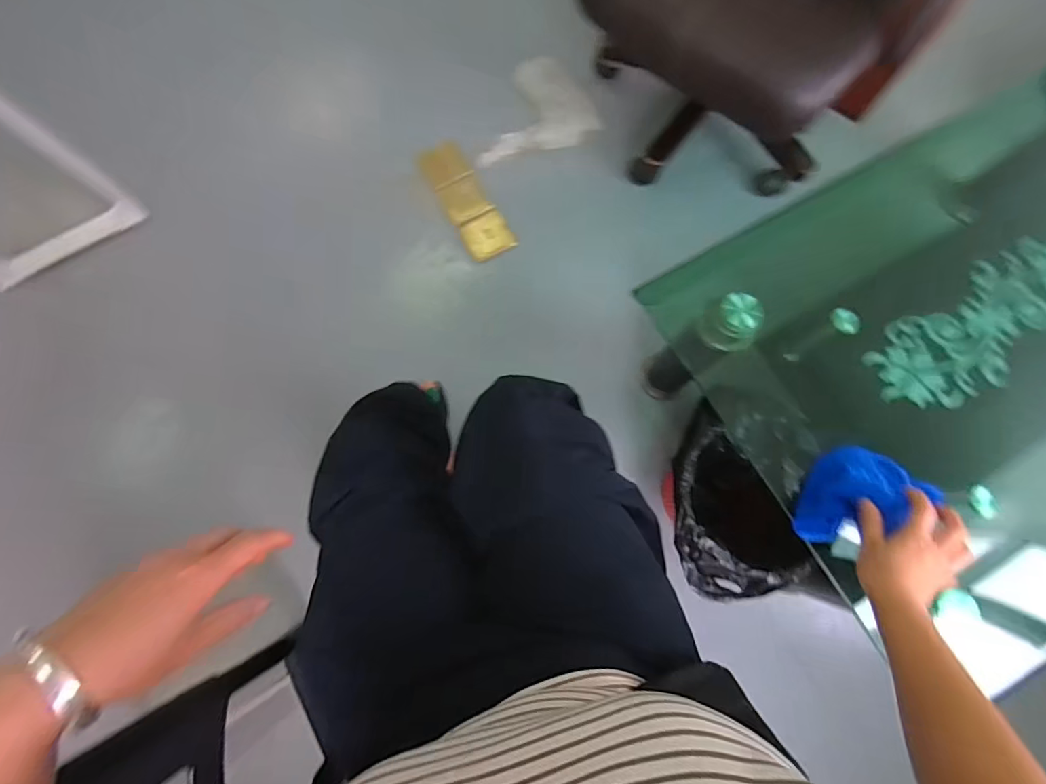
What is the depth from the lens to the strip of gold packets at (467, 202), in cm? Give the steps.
Edge pixels: (432, 147), (498, 255)
Real size across the line of sight ≈ 30.7 cm
Size in pixels = sqrt((498 - 432)^2 + (255 - 147)^2) = 127 px
Focal length ≈ 480 px
Depth = focal length * real size / size in pixels = 480 * 30.7 / 127 = 116.0 cm
